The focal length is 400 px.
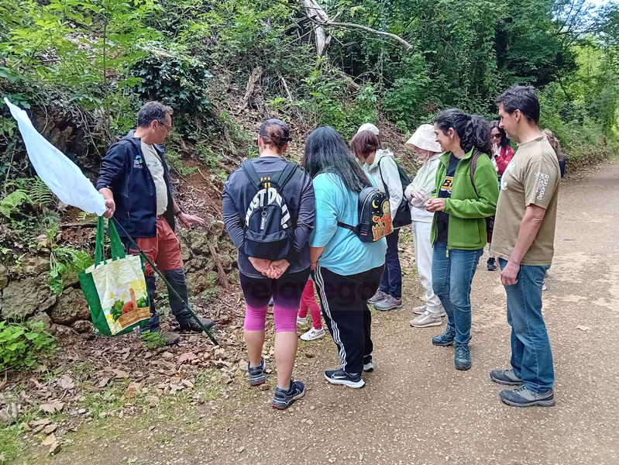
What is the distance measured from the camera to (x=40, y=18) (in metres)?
3.80

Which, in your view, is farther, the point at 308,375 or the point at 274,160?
the point at 308,375

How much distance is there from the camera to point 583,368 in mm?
3529

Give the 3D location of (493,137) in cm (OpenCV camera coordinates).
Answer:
(258, -133, 555)

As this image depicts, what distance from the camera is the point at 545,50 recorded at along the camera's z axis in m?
13.4

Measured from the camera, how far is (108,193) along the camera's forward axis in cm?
327

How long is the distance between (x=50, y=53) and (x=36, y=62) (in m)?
0.76

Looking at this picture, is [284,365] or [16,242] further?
[16,242]

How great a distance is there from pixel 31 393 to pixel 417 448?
2.92 meters

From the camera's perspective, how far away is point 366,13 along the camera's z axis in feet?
36.2

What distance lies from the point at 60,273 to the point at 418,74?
1030cm

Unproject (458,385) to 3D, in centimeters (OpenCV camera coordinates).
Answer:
(125, 129, 334)

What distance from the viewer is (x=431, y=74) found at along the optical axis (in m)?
12.4

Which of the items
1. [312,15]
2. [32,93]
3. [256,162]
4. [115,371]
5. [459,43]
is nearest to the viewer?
[256,162]

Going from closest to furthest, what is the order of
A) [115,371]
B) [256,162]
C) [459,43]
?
[256,162] → [115,371] → [459,43]

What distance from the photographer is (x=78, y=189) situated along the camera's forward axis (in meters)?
2.86

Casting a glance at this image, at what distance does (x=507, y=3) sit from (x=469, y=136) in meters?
12.5

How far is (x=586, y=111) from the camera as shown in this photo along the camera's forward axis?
2056 cm

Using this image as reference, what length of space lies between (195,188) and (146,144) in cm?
204

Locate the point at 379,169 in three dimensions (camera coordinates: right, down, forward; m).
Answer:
(0.74, -0.67, 4.18)

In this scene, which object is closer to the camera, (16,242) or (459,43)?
(16,242)

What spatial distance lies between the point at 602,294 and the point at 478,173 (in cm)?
331

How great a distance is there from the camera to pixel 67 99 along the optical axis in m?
4.48
